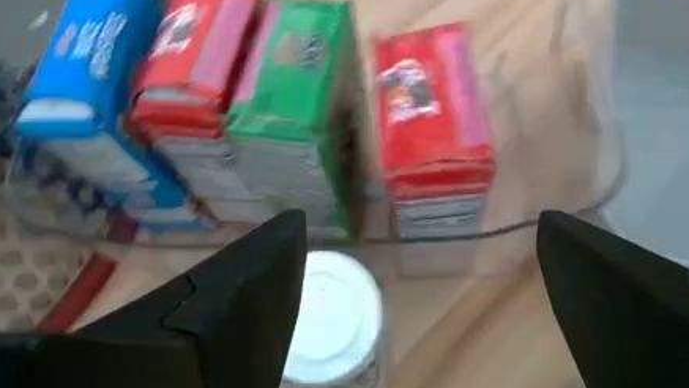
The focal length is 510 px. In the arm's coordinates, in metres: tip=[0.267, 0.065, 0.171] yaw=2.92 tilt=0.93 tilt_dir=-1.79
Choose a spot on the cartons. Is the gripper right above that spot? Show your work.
Cartons: at (305, 112)
Spot straight below the gripper: (402, 380)
Offset right in the image: about -0.039 m
Offset up in the image: about 0.074 m
Image right, in the arm's axes = (cos(yaw), sin(yaw)) = (cos(2.92), sin(2.92)) = (-0.976, 0.220)
Image up, in the arm's axes = (-sin(yaw), cos(yaw)) = (-0.220, -0.976)
Move = offset right * image right + offset up * image up = -0.039 * (-0.976, 0.220) + 0.074 * (-0.220, -0.976) = (0.022, -0.081) m
Target = tip + move = (0.267, 0.065) + (0.022, -0.081) = (0.289, -0.016) m
Distance to move = sqrt(0.022^2 + (-0.081)^2) = 0.084 m
Lined up (within 0.02 m)? 0.084 >= 0.02, so no
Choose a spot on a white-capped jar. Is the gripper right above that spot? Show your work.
White-capped jar: at (327, 320)
Spot straight below the gripper: (402, 380)
Offset right in the image: about -0.029 m
Offset up in the image: about 0.003 m
Image right, in the arm's axes = (cos(yaw), sin(yaw)) = (cos(2.92), sin(2.92)) = (-0.976, 0.220)
Image up, in the arm's axes = (-sin(yaw), cos(yaw)) = (-0.220, -0.976)
Move = offset right * image right + offset up * image up = -0.029 * (-0.976, 0.220) + 0.003 * (-0.220, -0.976) = (0.028, -0.009) m
Target = tip + move = (0.267, 0.065) + (0.028, -0.009) = (0.295, 0.056) m
Distance to move = sqrt(0.028^2 + (-0.009)^2) = 0.029 m
Lined up (within 0.02 m)? 0.029 >= 0.02, so no
